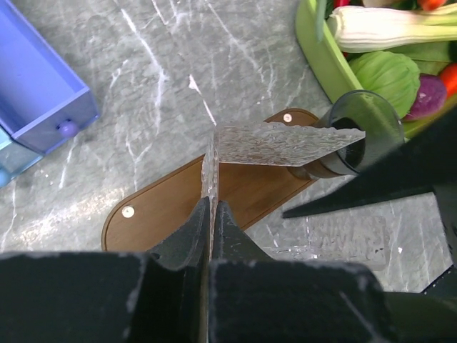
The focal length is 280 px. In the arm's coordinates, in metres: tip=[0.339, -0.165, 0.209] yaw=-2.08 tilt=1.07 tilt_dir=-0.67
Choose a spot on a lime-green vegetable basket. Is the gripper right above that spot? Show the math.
Lime-green vegetable basket: at (327, 62)
Going straight down, the gripper lands at: (181, 213)
Error right in the image ≈ 0.173 m
Error up in the image ≈ 0.193 m
Image right, in the arm's axes = (cos(yaw), sin(yaw)) = (cos(-2.08), sin(-2.08)) = (-0.487, -0.873)
Image up, in the arm's axes = (-sin(yaw), cos(yaw)) = (0.873, -0.487)
Move = error right × image right + error up × image up = 0.173 × (-0.487, -0.873) + 0.193 × (0.873, -0.487) = (0.084, -0.245) m
Goal = tip + move = (0.339, -0.165) + (0.084, -0.245) = (0.423, -0.410) m
Distance to move = √(0.084² + (-0.245)²) = 0.259 m
Lined up (within 0.02 m)? 0.259 ≥ 0.02, so no
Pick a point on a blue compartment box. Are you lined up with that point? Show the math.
Blue compartment box: at (46, 103)
Going straight down, the gripper lands at: (181, 213)
Error right in the image ≈ -0.150 m
Error up in the image ≈ 0.118 m
Image right, in the arm's axes = (cos(yaw), sin(yaw)) = (cos(-2.08), sin(-2.08)) = (-0.487, -0.873)
Image up, in the arm's axes = (-sin(yaw), cos(yaw)) = (0.873, -0.487)
Move = error right × image right + error up × image up = -0.150 × (-0.487, -0.873) + 0.118 × (0.873, -0.487) = (0.176, 0.073) m
Goal = tip + move = (0.339, -0.165) + (0.176, 0.073) = (0.515, -0.092) m
Distance to move = √(0.176² + 0.073²) = 0.191 m
Lined up (within 0.02 m)? 0.191 ≥ 0.02, so no
